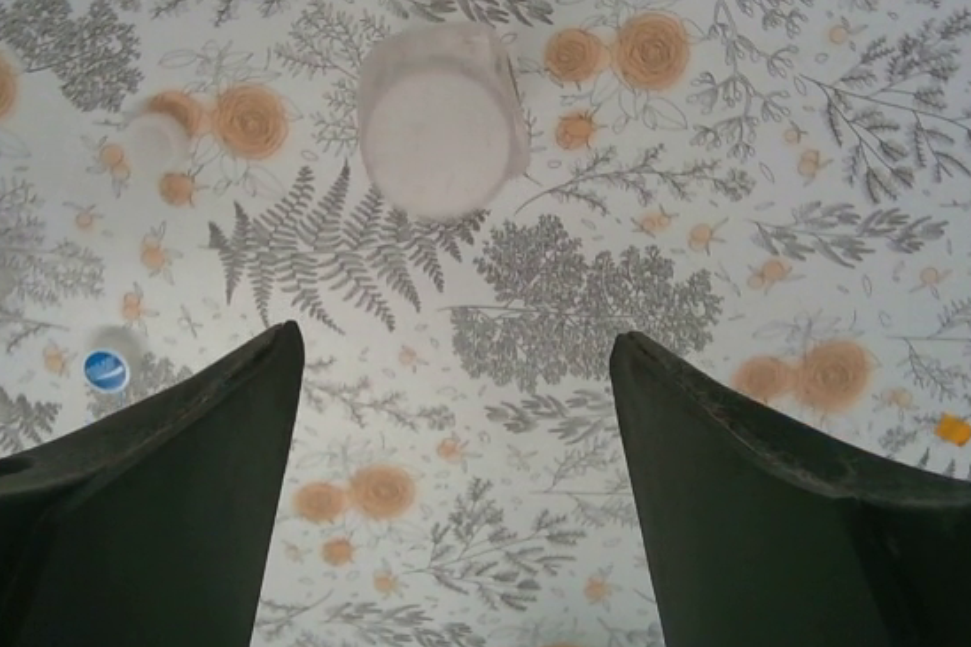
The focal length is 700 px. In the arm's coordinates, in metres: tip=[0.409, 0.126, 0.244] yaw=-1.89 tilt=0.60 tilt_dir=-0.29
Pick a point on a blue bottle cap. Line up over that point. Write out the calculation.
Blue bottle cap: pixel (107, 371)
Where the gripper would land: (469, 166)
Gap right in the picture ≈ -0.209 m
Gap up in the picture ≈ -0.116 m
Picture right, in the arm's axes = (cos(yaw), sin(yaw)) = (cos(-1.89), sin(-1.89)) = (-0.314, -0.949)
Picture up, in the arm's axes = (-sin(yaw), cos(yaw)) = (0.949, -0.314)
Move = gap right × picture right + gap up × picture up = -0.209 × (-0.314, -0.949) + (-0.116) × (0.949, -0.314) = (-0.044, 0.235) m
Goal = tip + move = (0.409, 0.126) + (-0.044, 0.235) = (0.365, 0.361) m
Distance to move = √((-0.044)² + 0.235²) = 0.239 m
Lined up before the move (within 0.02 m)? 0.239 ≥ 0.02, so no
